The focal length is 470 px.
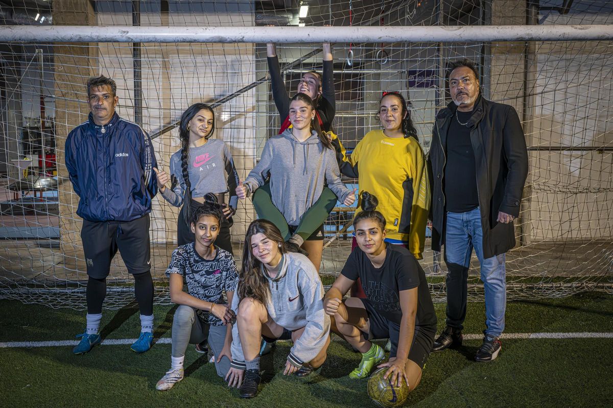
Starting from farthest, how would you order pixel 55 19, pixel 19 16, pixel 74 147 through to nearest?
pixel 19 16
pixel 55 19
pixel 74 147

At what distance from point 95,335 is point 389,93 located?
2515 mm

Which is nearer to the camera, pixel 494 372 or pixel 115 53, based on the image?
pixel 494 372

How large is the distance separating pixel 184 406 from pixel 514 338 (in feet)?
7.17

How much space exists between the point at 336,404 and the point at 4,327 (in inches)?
104

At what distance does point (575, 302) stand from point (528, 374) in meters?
1.53

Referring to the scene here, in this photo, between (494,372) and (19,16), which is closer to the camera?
(494,372)

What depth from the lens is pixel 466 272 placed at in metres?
2.97

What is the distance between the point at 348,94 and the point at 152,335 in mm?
7115

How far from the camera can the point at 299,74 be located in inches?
284

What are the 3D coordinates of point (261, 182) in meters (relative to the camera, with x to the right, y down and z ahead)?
(-0.29, -0.13, 3.00)

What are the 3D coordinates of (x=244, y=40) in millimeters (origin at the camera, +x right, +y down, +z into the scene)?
(-416, -1110, 3195)

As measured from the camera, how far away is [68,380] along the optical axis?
2.71m

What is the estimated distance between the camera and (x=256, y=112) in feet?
18.5

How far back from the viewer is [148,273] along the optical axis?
3203 mm

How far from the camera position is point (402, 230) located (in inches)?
115

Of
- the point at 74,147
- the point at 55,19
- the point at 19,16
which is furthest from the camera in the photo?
the point at 19,16

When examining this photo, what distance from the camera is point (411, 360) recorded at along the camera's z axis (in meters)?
2.49

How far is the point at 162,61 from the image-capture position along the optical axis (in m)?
5.76

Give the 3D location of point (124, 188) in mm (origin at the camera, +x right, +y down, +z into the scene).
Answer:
(-1190, -102, 3098)

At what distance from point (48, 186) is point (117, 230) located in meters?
4.45

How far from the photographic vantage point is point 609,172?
546cm

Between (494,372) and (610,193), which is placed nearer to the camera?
(494,372)
